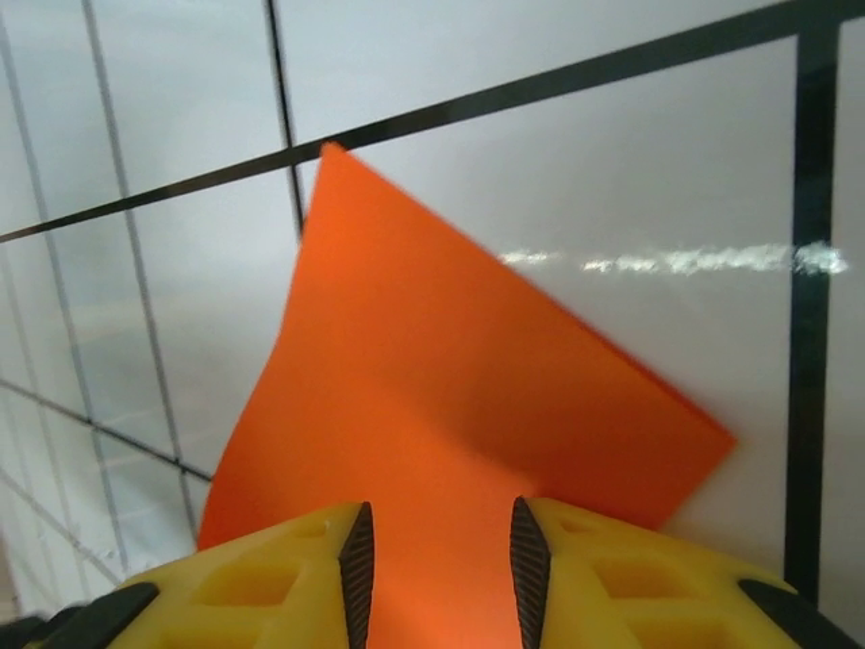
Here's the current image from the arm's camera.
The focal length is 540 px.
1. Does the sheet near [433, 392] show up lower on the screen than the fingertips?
No.
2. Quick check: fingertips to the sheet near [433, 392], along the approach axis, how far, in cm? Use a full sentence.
Along where the gripper points, the separation between its tips and the sheet near [433, 392] is 2.5 cm.
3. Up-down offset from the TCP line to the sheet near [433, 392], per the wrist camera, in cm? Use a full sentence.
Aligning the fingers with the sheet near [433, 392], as seen in the wrist camera, takes a vertical move of 1.2 cm up.
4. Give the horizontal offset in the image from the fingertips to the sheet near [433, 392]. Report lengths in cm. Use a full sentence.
To be in line with the sheet near [433, 392], the fingertips should slide 0.2 cm to the left.
